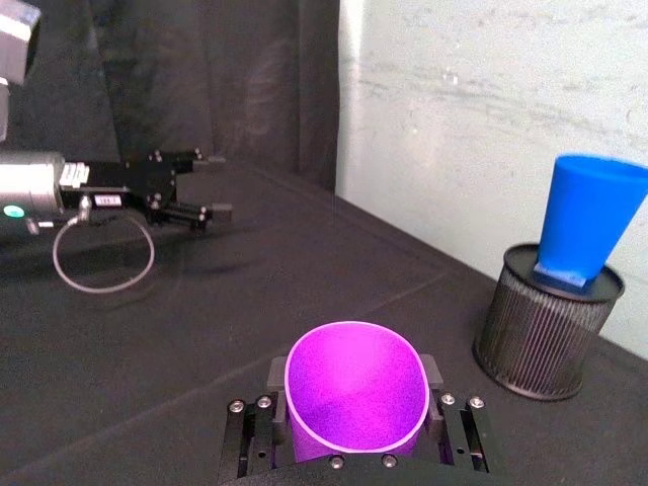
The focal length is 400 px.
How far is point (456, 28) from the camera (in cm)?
73.4
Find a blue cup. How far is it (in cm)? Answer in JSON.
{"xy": [597, 192], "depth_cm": 26.1}
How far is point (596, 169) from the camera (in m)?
0.304
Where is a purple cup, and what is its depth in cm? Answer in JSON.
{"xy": [356, 382], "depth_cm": 16.9}
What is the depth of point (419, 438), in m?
0.274
